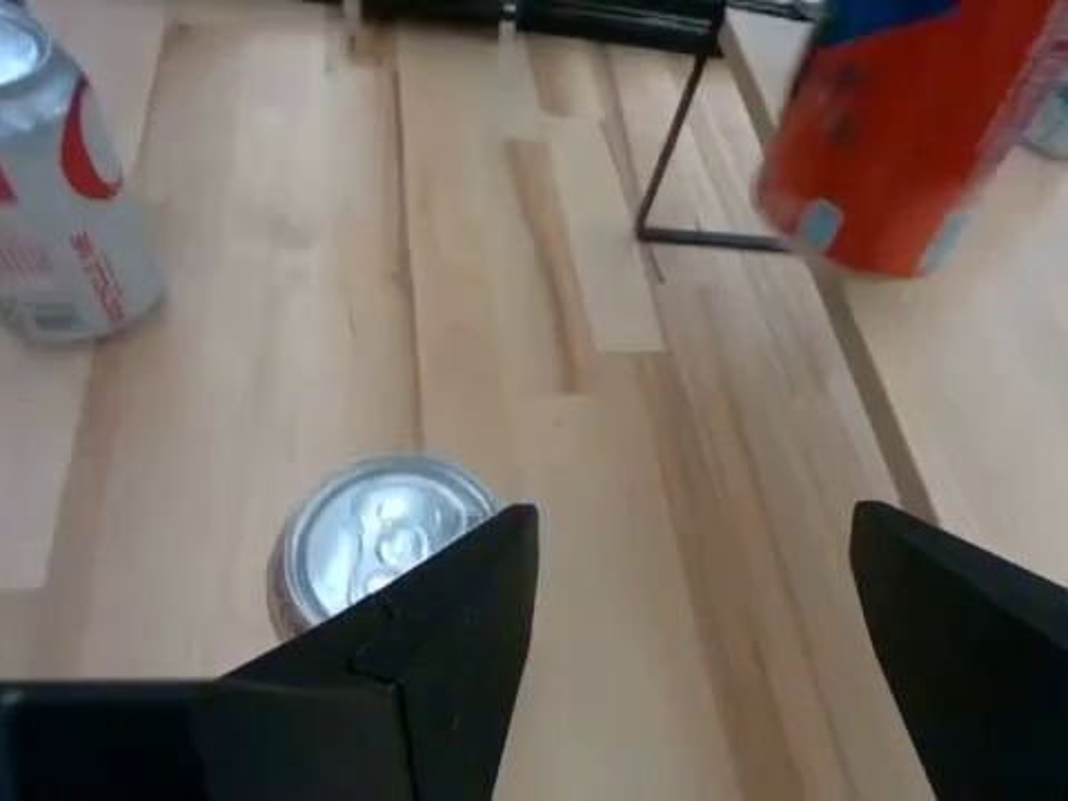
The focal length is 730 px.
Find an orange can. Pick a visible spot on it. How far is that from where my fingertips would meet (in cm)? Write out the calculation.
Where the fingertips would meet: pixel (706, 529), depth ≈ 10.9 cm
Orange can: pixel (924, 78), depth ≈ 17.5 cm
Forward = object depth - fingertip depth = 17.5 - 10.9 = 6.6 cm
Right of the fingertips ≈ 6.0 cm
Down from the fingertips ≈ -9.8 cm
Total distance = sqrt(forward^2 + right^2 + down^2) = sqrt(6.6^2 + 6.0^2 + (-9.8)^2) = 13.3 cm
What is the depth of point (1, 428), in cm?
28.7
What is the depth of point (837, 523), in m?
0.374
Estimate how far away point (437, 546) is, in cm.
18.7
